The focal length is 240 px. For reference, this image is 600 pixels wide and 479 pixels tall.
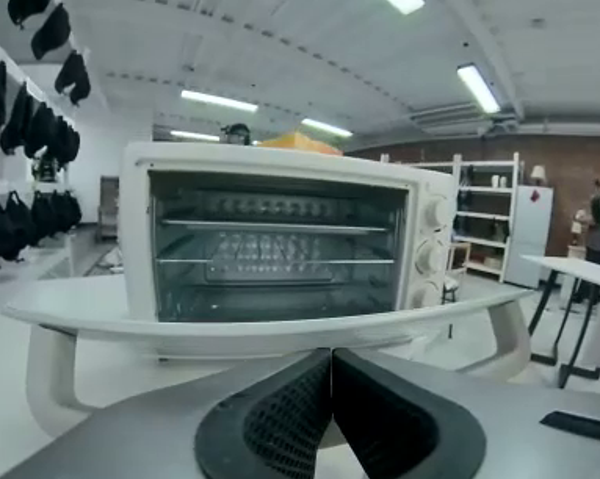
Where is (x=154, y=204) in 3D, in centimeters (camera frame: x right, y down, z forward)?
(-16.8, -3.9, 25.1)

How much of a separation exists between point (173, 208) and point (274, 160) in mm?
149

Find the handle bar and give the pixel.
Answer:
(271, 327)

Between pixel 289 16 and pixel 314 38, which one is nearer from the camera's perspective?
pixel 289 16

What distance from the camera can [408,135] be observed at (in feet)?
14.096

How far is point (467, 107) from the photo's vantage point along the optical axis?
2.951 m

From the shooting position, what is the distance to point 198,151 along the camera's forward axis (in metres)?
0.233

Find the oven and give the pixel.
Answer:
(287, 248)

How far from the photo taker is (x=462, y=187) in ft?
11.192

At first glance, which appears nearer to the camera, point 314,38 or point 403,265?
point 403,265

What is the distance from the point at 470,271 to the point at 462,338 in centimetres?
241.8

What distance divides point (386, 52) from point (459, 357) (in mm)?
3346

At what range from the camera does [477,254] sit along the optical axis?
3365 mm

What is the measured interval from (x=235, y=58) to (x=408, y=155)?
3.632 metres

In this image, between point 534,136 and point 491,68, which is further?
point 534,136

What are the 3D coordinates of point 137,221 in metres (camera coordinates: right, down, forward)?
(-0.173, -0.018, 0.228)

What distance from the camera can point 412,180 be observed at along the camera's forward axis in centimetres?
27.3

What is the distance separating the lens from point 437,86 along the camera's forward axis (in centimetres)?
282.4

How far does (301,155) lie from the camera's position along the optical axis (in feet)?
0.820
